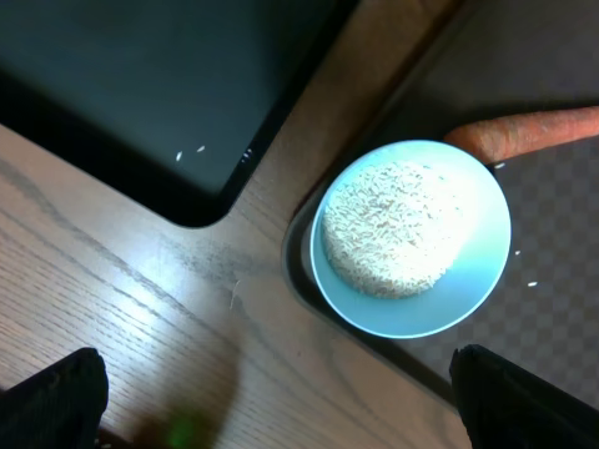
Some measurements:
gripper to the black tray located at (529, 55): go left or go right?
right
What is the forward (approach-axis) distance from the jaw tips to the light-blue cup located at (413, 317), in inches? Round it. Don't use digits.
five inches
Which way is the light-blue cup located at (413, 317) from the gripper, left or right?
right
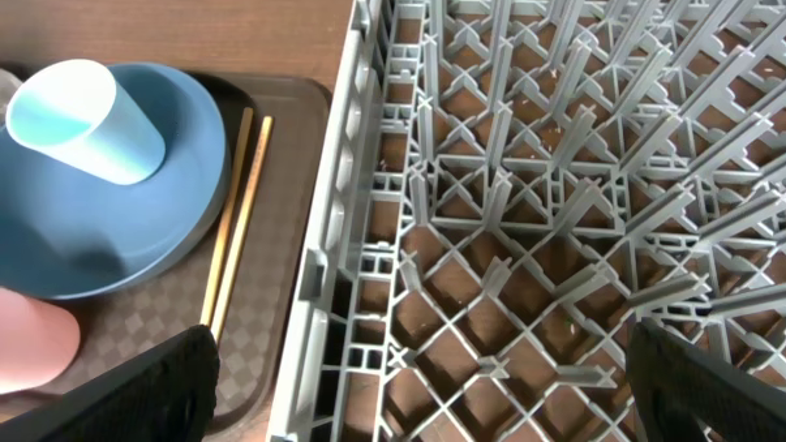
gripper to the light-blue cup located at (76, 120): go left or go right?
left
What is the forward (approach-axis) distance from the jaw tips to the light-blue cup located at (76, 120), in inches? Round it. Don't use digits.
ten inches
